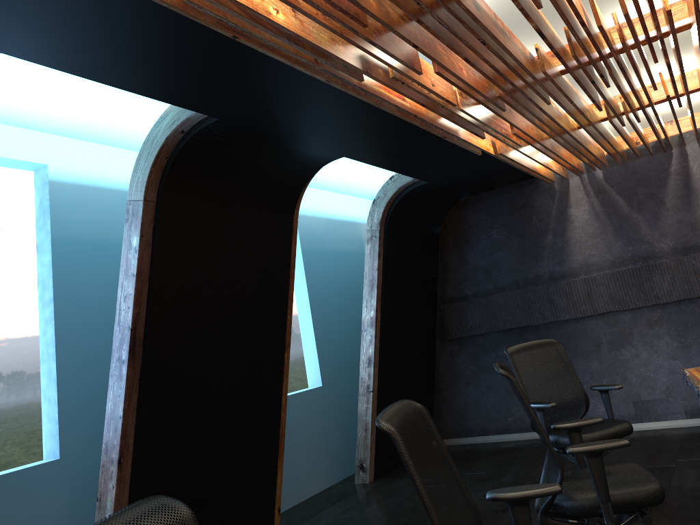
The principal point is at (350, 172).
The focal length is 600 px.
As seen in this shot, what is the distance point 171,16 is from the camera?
8.97 feet

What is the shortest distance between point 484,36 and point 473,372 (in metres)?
5.60

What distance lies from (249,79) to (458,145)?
2234mm

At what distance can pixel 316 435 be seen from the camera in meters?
6.71

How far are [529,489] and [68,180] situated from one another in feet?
13.8

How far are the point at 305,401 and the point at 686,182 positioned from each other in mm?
4945

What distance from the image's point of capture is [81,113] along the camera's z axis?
4734 mm

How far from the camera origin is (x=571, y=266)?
726 centimetres

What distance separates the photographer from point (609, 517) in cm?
281

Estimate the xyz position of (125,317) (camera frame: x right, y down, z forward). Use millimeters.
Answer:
(-1506, 972, 4021)

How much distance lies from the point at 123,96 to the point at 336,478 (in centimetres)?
488

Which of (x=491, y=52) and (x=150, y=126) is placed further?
(x=150, y=126)

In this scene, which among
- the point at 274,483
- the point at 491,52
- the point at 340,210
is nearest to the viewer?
the point at 491,52

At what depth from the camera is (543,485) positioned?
238 cm

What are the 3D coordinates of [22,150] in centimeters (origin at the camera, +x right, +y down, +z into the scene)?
(-259, -18, 474)

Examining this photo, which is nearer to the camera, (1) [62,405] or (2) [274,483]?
(1) [62,405]

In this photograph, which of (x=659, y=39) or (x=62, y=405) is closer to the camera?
(x=659, y=39)

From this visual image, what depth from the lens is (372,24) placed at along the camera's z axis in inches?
122

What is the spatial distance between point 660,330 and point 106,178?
603 cm

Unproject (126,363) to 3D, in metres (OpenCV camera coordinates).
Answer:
(-1.48, 1.26, 3.96)

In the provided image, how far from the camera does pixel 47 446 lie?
4.38m

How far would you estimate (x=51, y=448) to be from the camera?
4.36 m

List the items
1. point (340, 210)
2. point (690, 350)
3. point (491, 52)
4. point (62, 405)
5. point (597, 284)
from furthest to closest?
point (340, 210) → point (597, 284) → point (690, 350) → point (62, 405) → point (491, 52)
